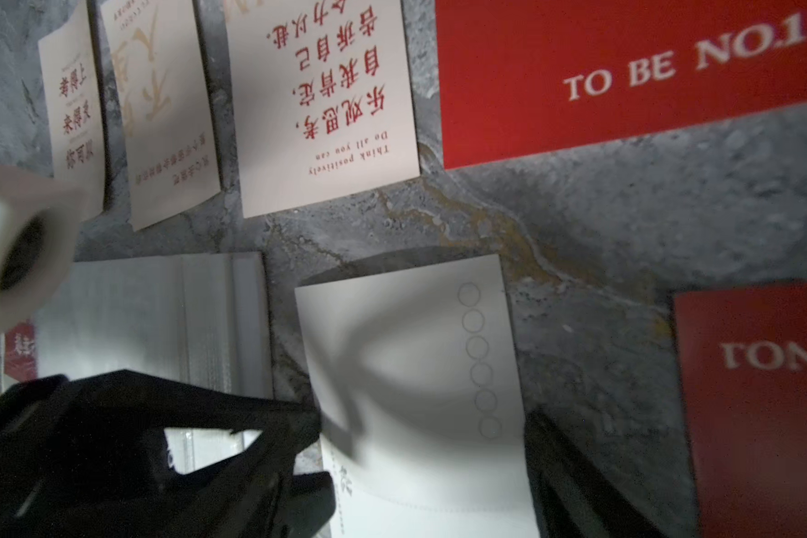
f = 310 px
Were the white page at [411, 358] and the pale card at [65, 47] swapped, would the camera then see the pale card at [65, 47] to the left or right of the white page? right
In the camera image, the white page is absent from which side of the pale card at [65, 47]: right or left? left
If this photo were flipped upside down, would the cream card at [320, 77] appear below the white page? yes
